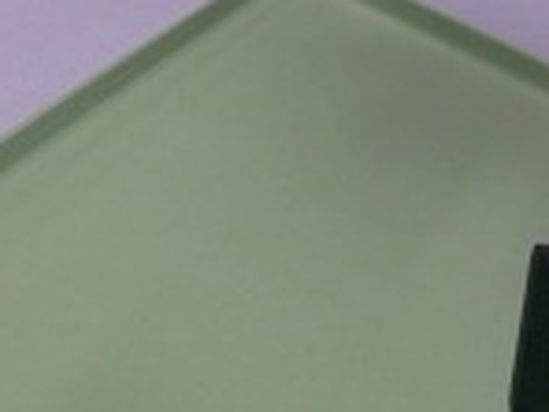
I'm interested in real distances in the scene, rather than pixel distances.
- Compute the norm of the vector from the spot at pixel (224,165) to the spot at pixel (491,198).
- ~11.4 cm
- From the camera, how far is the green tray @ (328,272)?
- ~29.5 cm
